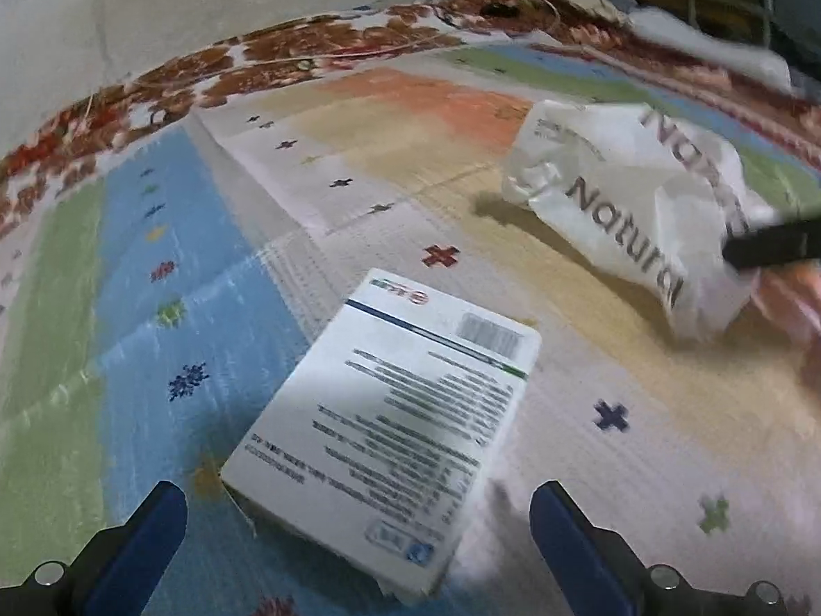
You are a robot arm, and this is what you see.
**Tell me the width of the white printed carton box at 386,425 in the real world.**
7.0 cm

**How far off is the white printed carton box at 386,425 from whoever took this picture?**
12.9 cm

